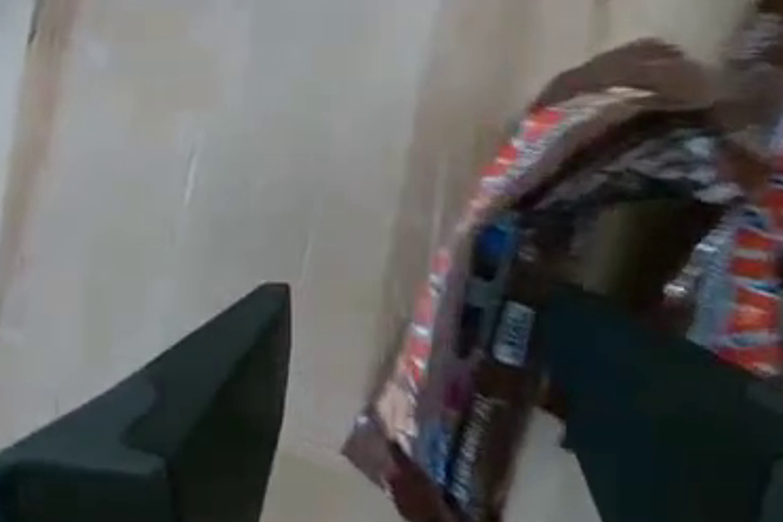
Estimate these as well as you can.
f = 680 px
Must the jaws be moved left so they line up with the paired bars @ (518, 314)? Return a boolean.
false
